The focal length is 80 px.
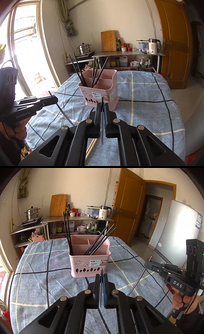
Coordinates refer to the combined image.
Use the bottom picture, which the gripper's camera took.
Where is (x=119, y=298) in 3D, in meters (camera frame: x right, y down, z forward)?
(0.018, 0.042, 0.067)

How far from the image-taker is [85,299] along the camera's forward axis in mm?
68

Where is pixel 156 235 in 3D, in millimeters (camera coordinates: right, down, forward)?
(1959, -722, 2198)

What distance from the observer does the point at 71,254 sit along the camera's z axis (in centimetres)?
26.3

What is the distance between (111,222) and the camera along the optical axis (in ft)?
4.617

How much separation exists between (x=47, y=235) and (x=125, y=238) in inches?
65.68

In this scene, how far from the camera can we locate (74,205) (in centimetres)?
122.6

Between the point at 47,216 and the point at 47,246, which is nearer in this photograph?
the point at 47,246

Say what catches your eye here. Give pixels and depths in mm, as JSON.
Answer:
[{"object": "pink basket", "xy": [89, 262], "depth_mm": 269}]

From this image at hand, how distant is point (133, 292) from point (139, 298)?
0.820 feet

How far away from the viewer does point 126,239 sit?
6.125ft

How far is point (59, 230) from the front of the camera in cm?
126.9

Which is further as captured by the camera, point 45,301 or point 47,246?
point 47,246

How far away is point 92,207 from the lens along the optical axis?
47.09 inches

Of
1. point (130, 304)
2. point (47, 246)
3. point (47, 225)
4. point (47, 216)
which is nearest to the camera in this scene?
point (130, 304)

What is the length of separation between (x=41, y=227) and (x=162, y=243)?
1736mm

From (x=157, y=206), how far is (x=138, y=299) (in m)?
3.675

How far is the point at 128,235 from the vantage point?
179.9 centimetres
